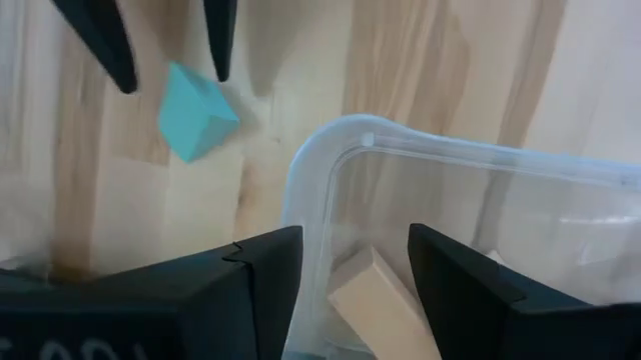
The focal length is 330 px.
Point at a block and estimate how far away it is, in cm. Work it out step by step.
Location: (196, 116)
Endpoints: (168, 78), (212, 145)
Apparent size = √((212 - 168)² + (145 - 78)²) = 80 px
Physical size ≈ 4.1 cm
Distance from the camera = focal length × physical size / apparent size = 330 × 4.1 / 80 = 16.9 cm
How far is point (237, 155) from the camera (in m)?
0.184
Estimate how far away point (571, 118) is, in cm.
17.0
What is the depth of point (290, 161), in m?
0.183
